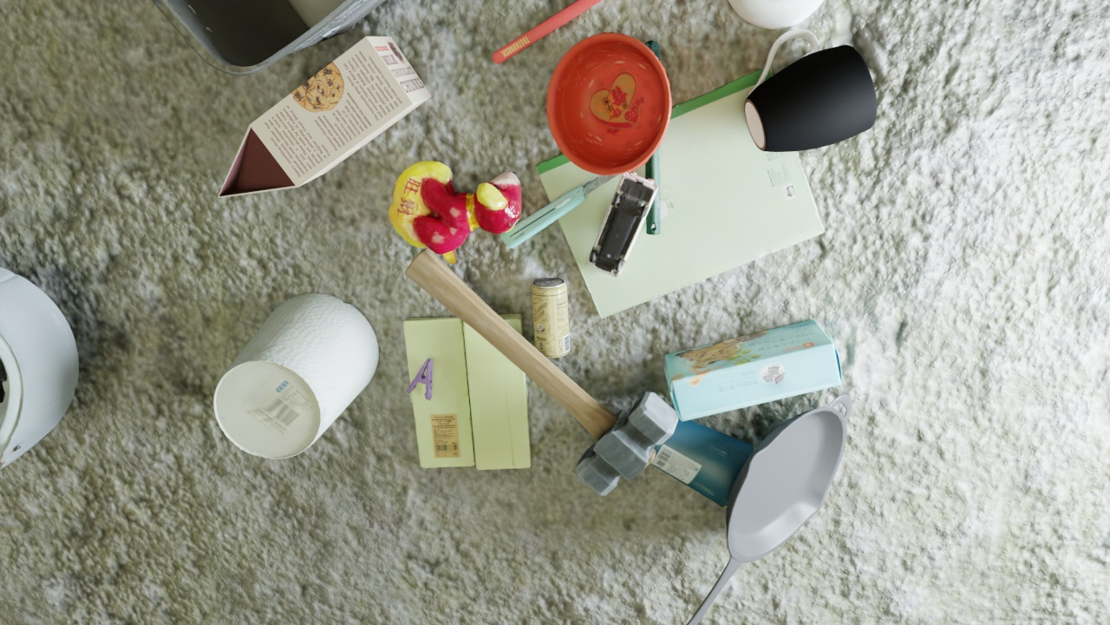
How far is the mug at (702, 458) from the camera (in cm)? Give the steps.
Edge pixels: (658, 447), (733, 484)
Physical size ~ 9.3 cm
Size in the image = sqrt((733 - 658)**2 + (484 - 447)**2) = 84 px
Focal length ~ 800 px
Distance = focal length * physical size / size in the image = 800 * 9.3 / 84 = 88.6 cm
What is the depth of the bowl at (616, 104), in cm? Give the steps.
Edge pixels: (608, 32), (608, 175)
Physical size ~ 13.7 cm
Size in the image = 175 - 32 = 143 px
Distance = focal length * physical size / size in the image = 800 * 13.7 / 143 = 76.6 cm
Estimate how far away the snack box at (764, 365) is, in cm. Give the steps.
Edge pixels: (669, 389), (836, 349)
Physical size ~ 18.3 cm
Size in the image = sqrt((836 - 669)**2 + (389 - 349)**2) = 172 px
Distance = focal length * physical size / size in the image = 800 * 18.3 / 172 = 85.1 cm
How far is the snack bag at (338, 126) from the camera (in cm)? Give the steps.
Edge pixels: (218, 194), (406, 57)
Physical size ~ 22.6 cm
Size in the image = sqrt((406 - 218)**2 + (194 - 57)**2) = 233 px
Distance = focal length * physical size / size in the image = 800 * 22.6 / 233 = 77.6 cm
